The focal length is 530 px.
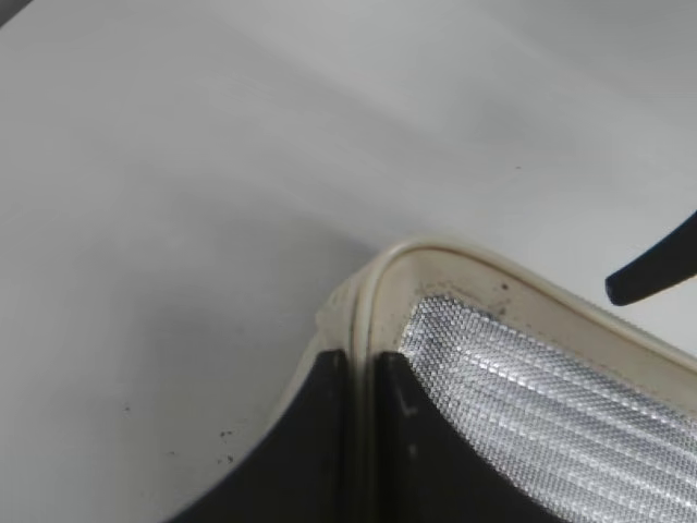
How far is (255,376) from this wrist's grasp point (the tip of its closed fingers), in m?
0.142

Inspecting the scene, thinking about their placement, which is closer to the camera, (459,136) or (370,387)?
(370,387)

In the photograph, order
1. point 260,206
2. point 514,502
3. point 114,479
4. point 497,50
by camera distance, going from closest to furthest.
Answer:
point 514,502 → point 114,479 → point 260,206 → point 497,50

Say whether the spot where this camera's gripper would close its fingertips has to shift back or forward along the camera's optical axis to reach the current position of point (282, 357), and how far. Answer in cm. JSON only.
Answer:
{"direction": "forward", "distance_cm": 13.6}

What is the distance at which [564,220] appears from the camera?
0.320m

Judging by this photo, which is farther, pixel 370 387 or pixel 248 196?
pixel 248 196

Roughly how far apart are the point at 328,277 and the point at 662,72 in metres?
0.291

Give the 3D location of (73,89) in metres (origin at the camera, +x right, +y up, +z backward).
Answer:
(-0.144, 0.080, -0.282)

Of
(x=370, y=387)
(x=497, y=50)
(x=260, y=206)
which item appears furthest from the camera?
(x=497, y=50)

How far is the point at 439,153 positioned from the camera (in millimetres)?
318

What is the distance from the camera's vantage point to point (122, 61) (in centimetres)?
29.4

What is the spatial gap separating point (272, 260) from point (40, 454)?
12.8 centimetres

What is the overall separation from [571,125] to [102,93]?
0.280 metres

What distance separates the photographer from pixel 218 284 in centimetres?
26.3

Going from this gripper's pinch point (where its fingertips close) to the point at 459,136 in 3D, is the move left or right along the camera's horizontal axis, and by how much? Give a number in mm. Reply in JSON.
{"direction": "right", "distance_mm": 64}

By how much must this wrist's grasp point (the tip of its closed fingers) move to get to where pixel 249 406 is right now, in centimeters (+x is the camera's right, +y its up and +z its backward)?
(-4.8, -3.9, -12.6)

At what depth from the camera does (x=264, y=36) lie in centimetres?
32.0

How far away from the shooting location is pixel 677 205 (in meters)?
0.342

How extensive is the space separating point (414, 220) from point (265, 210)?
3.25 inches

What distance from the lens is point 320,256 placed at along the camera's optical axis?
279 mm

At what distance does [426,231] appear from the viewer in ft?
0.974

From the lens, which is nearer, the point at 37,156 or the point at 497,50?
the point at 37,156

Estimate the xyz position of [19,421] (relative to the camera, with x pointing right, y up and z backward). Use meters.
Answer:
(-0.138, -0.074, -0.226)

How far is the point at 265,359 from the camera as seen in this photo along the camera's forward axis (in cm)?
25.5

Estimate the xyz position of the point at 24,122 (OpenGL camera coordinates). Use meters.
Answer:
(-0.162, 0.061, -0.271)

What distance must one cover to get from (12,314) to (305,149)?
162mm

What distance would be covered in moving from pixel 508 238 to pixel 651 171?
0.120 meters
